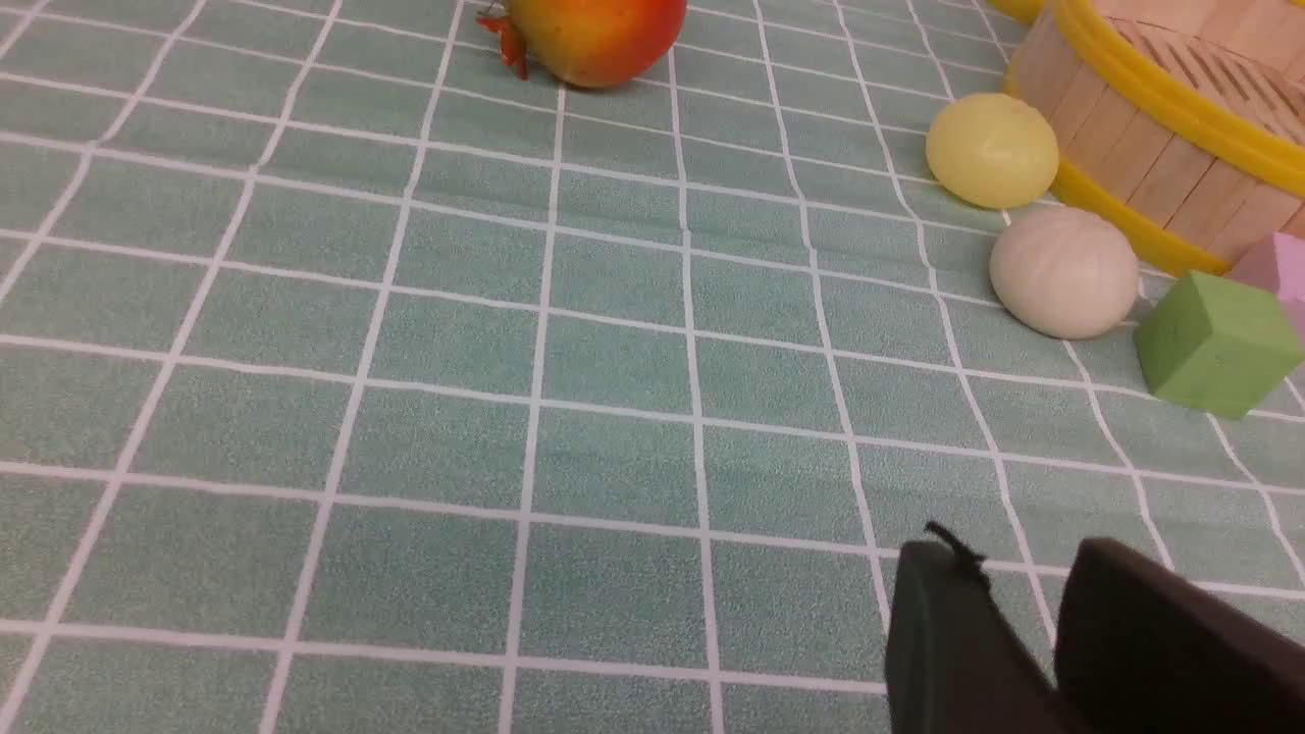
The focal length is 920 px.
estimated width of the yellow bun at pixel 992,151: 5.4 centimetres
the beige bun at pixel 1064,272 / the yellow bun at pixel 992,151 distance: 7.1 centimetres
